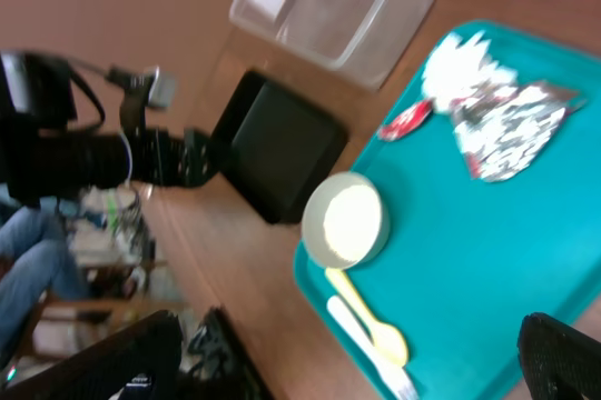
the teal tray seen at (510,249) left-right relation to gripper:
Right.
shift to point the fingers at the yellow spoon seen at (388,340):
Right 4cm / down 25cm.
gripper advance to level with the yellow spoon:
24cm.
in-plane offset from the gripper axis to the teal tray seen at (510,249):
Right 16cm / down 13cm.
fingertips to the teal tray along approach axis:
24cm.
